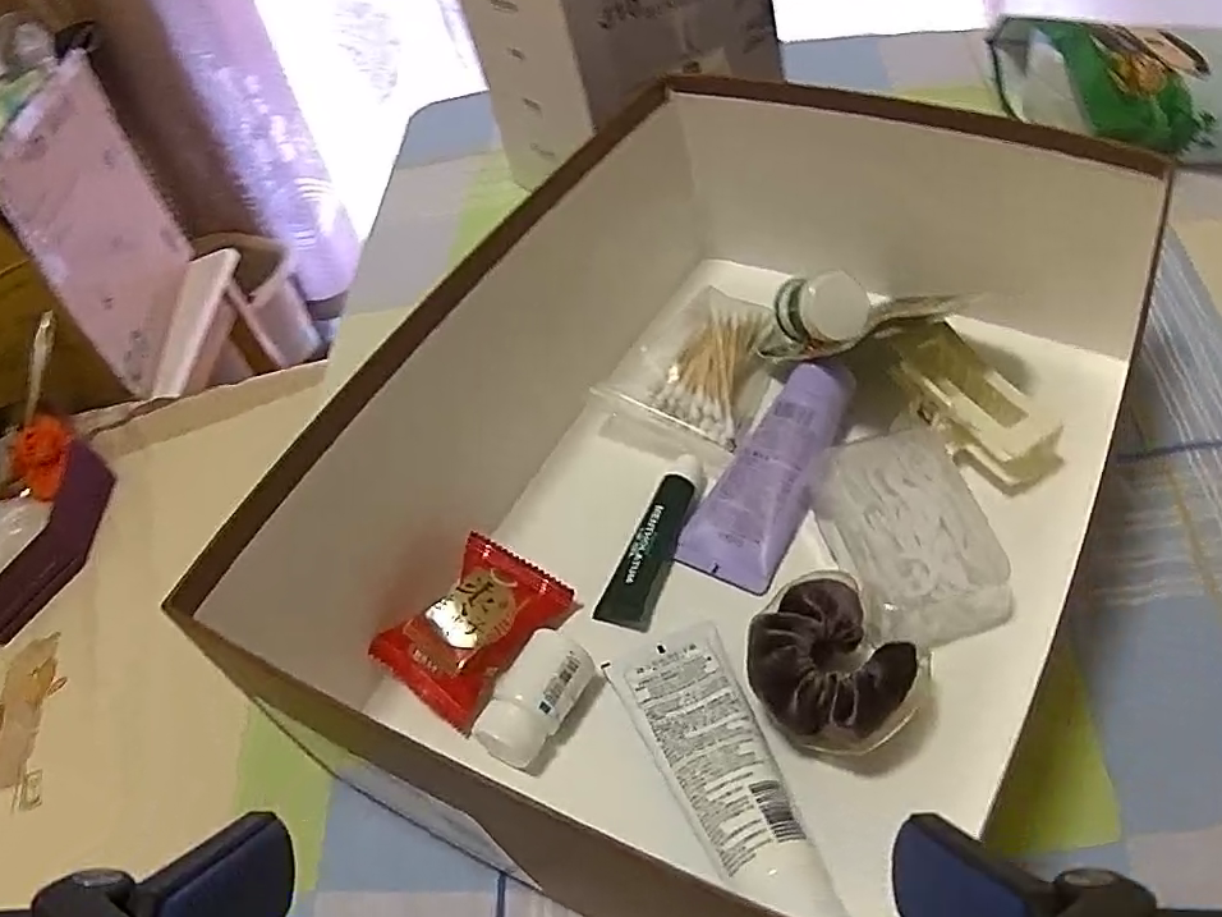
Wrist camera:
Relative to the green snack bag at (1177, 91), is the camera's pointing error a rightward one? no
Does a tool sliding straight from the small white bottle at (538, 701) to the white tube at (724, 769) move toward the image's left edge? no
Which vertical rule-of-thirds line is the dark scrunchie nearer to: left or right? right
If someone behind the camera can't find the dark scrunchie, should I say check to the left or right of the red snack packet at (474, 631)? right
